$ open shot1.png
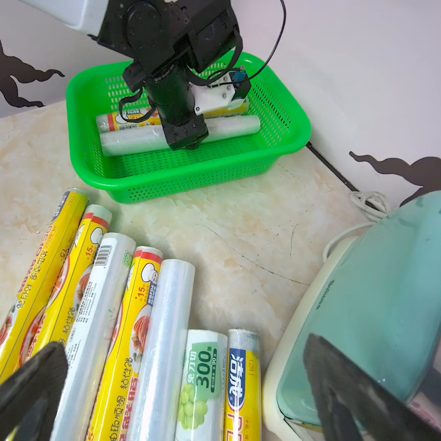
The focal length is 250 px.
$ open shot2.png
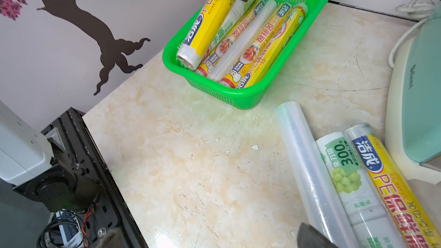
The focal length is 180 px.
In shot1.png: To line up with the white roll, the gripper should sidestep left.
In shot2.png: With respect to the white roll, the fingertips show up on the left side of the frame.
